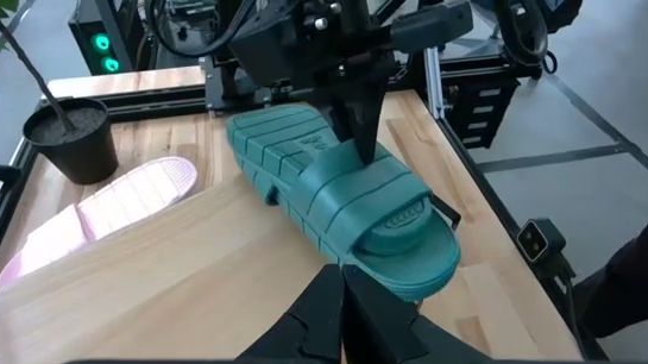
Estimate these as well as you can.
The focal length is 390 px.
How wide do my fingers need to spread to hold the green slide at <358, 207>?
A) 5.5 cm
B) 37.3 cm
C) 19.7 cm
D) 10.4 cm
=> D
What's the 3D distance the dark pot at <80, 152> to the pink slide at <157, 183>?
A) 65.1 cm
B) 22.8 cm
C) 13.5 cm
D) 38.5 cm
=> C
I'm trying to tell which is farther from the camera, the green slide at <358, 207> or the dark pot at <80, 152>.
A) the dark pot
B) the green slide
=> A
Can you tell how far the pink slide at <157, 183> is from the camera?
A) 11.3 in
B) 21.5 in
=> B
